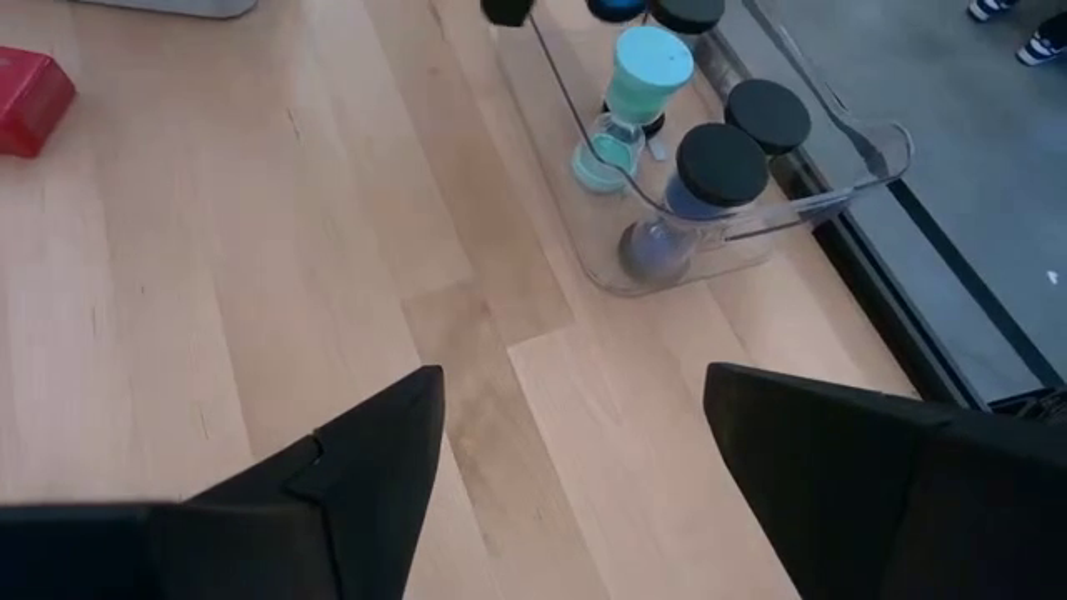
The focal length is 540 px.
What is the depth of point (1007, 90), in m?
1.890
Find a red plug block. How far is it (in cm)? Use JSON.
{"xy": [35, 82], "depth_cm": 30.2}
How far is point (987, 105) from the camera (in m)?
1.840
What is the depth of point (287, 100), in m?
0.358
